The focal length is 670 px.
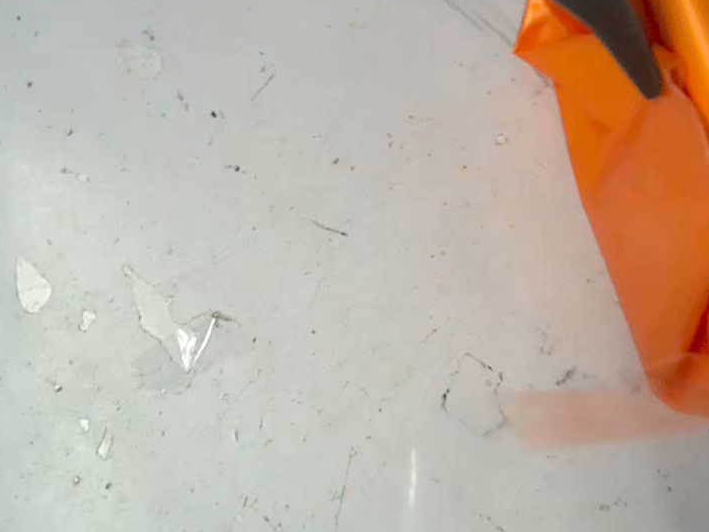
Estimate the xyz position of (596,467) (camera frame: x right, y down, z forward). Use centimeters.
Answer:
(7.9, 6.0, 22.1)

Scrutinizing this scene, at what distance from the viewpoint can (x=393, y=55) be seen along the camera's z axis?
0.244 m

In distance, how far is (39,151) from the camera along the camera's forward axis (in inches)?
9.77

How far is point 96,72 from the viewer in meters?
0.251

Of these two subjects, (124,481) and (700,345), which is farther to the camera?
(124,481)

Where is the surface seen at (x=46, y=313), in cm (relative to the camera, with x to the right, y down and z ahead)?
(-10.5, 1.4, 24.0)

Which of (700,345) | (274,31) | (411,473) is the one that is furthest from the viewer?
(274,31)

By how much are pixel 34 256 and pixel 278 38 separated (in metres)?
0.113

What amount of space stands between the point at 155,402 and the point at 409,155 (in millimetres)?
117

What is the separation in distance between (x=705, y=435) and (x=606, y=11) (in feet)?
0.467

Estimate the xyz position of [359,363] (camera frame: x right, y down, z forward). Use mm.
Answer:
(2, 30, 230)

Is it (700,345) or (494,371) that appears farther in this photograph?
(494,371)

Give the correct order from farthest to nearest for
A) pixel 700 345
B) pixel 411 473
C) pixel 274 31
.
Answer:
1. pixel 274 31
2. pixel 411 473
3. pixel 700 345

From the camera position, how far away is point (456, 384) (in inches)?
8.95

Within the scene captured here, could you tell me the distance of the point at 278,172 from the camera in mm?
241

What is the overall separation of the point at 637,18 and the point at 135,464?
0.196m

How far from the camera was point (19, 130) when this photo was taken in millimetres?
250

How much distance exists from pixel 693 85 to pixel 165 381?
0.594ft

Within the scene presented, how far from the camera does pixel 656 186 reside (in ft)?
0.551

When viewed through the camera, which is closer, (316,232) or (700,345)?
(700,345)

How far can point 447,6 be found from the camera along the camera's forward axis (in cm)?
24.5

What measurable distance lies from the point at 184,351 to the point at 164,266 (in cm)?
2.8

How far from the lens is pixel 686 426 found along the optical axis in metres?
0.220
